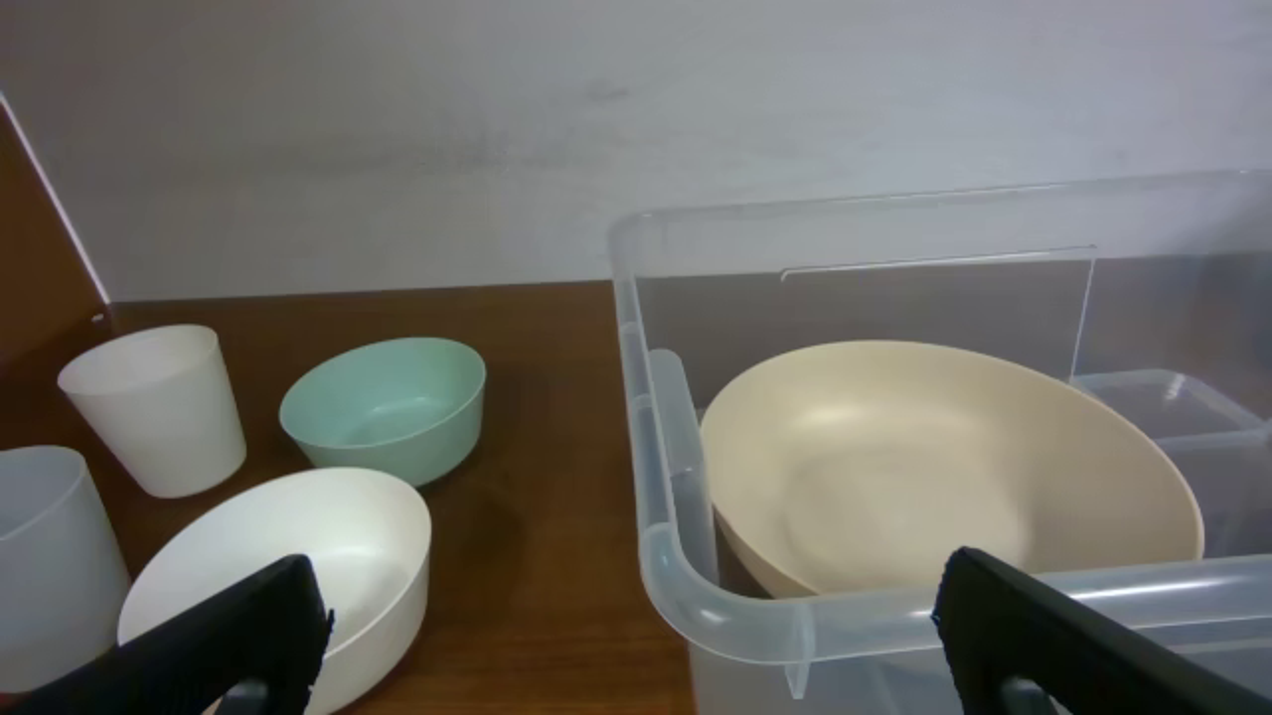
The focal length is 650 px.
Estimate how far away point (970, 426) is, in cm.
34.8
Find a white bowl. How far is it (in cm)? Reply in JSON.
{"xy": [332, 515], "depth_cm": 31.5}
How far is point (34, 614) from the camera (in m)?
0.254
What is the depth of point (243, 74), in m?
0.548
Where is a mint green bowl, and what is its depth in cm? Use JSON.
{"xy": [382, 410], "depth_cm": 43.1}
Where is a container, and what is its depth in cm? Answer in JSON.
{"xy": [1098, 277], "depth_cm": 38.7}
